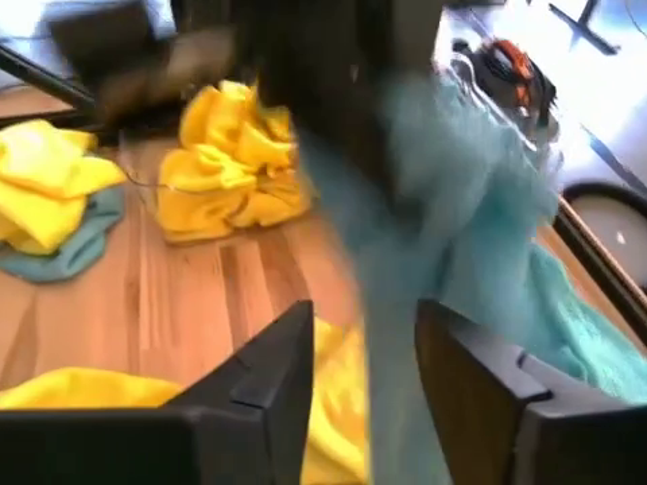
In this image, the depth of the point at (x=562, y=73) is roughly 255 cm.
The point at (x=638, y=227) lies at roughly 173 cm from the camera.
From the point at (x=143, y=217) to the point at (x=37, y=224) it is 11 cm.
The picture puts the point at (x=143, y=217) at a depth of 54 cm.
